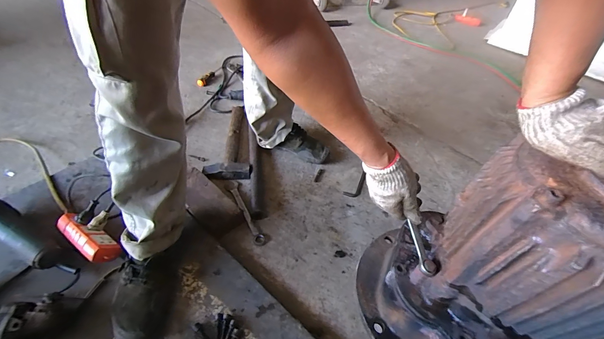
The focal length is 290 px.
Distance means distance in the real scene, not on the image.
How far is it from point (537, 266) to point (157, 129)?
50.7 cm

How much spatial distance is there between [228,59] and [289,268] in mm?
1012

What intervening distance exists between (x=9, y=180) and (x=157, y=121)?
2.226 feet

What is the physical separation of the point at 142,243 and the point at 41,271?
25.8 centimetres

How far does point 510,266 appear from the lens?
0.323 m

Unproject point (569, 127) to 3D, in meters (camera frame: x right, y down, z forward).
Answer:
(0.275, -0.043, 0.296)

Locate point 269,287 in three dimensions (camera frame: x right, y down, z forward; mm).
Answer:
(-75, 269, 657)

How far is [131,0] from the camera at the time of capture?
33.5cm

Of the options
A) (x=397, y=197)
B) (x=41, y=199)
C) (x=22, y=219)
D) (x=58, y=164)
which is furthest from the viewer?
(x=58, y=164)

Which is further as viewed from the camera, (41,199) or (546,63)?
(41,199)

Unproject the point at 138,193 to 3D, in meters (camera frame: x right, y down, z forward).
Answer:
(-0.293, 0.043, 0.517)

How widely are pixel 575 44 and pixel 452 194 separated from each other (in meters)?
0.697

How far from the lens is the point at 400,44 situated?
171.4 cm

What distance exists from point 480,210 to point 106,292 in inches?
27.73

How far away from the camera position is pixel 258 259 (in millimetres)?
706

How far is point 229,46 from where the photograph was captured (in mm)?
1373

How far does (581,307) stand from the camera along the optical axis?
28.0 cm

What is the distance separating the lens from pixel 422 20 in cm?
186.2

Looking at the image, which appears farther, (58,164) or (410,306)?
(58,164)

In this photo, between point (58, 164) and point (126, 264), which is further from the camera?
point (58, 164)

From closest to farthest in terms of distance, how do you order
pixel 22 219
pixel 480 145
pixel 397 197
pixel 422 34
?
pixel 397 197 < pixel 22 219 < pixel 480 145 < pixel 422 34

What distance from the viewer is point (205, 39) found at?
1.262 metres

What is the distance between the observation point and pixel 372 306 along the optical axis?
54.8 cm
